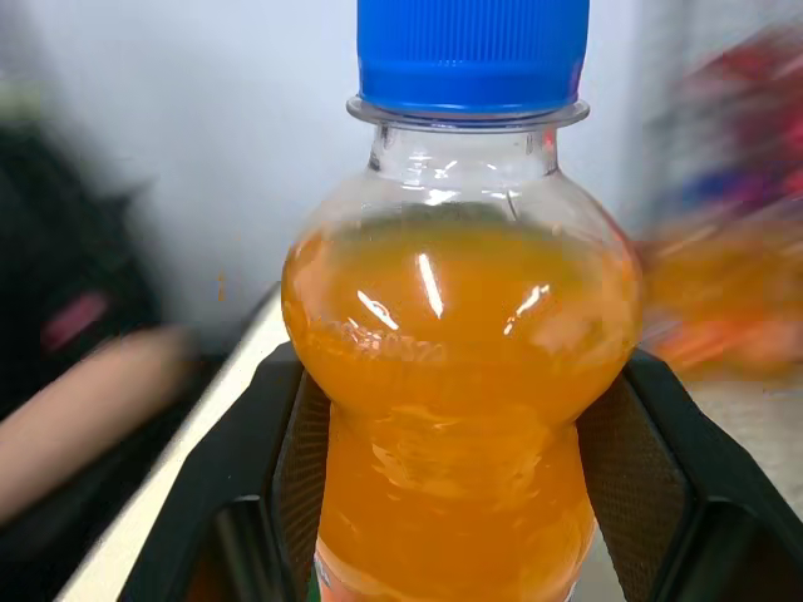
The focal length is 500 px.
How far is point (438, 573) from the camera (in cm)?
8.5
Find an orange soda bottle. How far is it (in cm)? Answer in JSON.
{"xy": [458, 378], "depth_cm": 6.4}
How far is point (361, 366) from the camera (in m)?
0.07
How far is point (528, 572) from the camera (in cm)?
8.7
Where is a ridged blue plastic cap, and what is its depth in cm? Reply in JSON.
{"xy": [473, 53], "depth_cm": 5.6}
